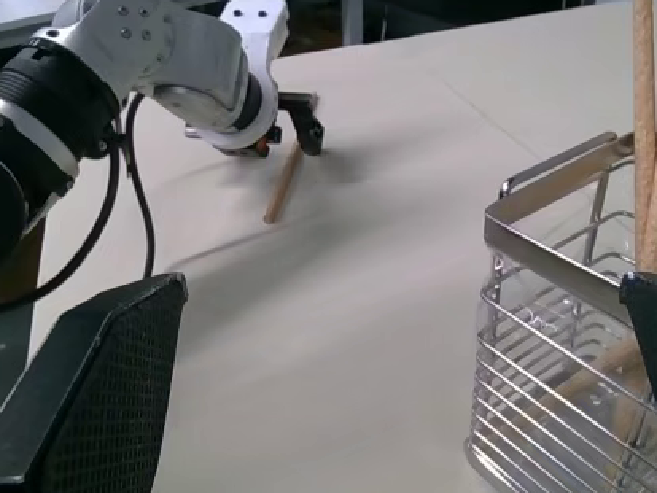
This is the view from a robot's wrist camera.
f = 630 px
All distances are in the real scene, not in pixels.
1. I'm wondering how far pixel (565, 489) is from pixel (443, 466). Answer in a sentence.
They're about 6.1cm apart.
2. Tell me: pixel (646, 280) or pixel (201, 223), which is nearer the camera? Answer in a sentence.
Pixel (646, 280) is the nearer one.
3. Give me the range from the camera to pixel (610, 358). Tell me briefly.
Looks like 18.9cm.
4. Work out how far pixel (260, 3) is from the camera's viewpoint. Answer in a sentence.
The depth is 49.6cm.
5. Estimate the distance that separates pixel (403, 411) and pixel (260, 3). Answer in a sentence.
My estimate is 34.1cm.
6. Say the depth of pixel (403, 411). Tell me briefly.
Maybe 31.5cm.
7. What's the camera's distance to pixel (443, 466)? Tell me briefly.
About 28.7cm.
